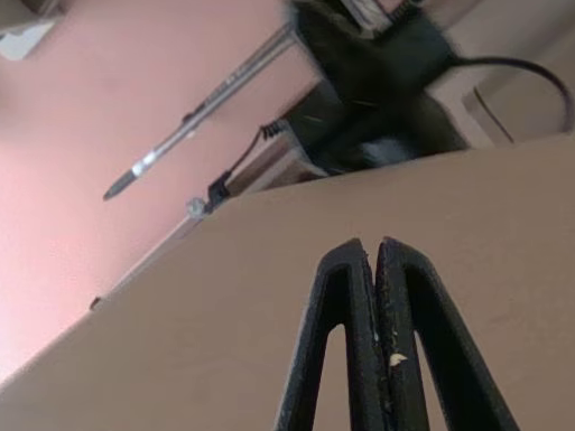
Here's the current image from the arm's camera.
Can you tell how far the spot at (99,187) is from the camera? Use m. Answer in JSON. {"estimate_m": 1.60}
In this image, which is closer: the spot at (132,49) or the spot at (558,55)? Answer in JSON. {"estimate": "spot at (558,55)"}
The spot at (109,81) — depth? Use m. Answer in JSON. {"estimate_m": 1.52}
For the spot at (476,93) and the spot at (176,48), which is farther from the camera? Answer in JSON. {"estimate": "spot at (176,48)"}
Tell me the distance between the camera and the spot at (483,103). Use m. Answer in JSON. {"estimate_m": 1.22}
